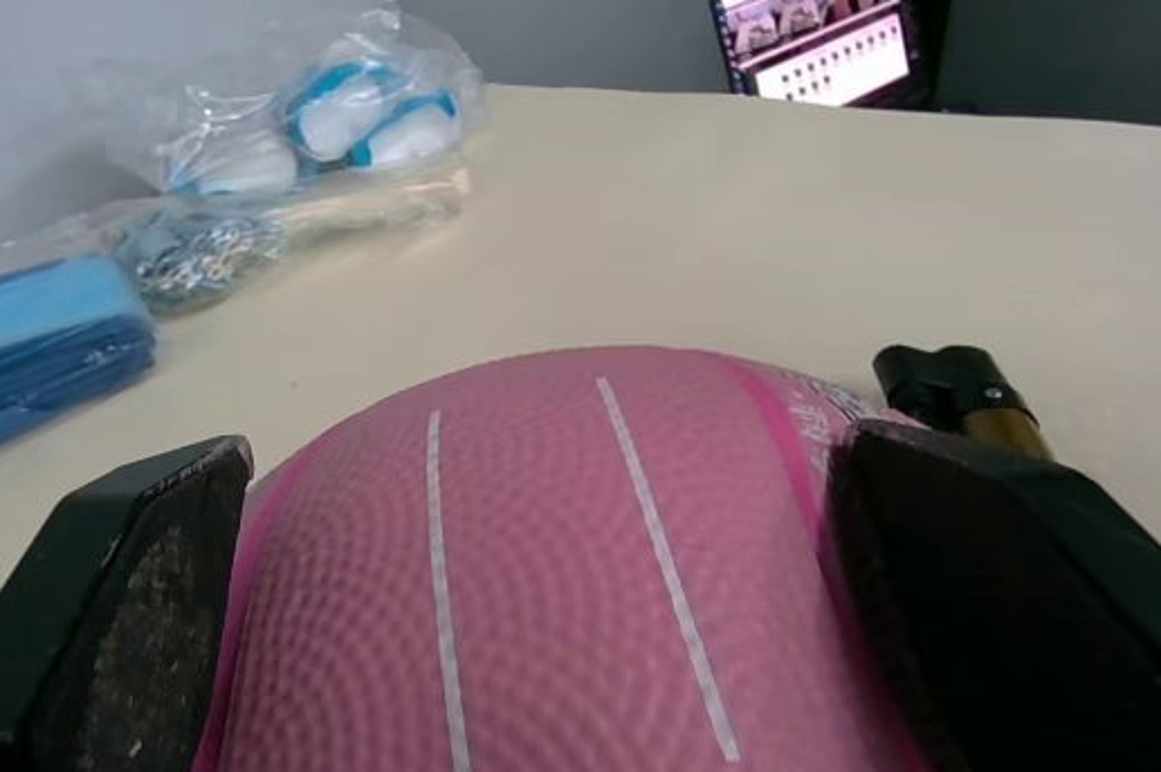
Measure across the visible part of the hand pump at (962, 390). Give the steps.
Actual span ~ 5.6 cm
Opposite edges: (872, 362), (1030, 412)
Apparent span = sqrt((1030 - 872)**2 + (412 - 362)**2) = 166 px
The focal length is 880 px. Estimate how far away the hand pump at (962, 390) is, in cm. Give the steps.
Distance from the camera = focal length * actual span / apparent span = 880 * 5.6 / 166 = 29.7 cm
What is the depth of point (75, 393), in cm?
43.4
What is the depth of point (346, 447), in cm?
10.8
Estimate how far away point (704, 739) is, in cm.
6.9
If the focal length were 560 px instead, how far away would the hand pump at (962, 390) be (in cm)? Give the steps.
Distance from the camera = focal length * actual span / apparent span = 560 * 5.6 / 166 = 18.9 cm
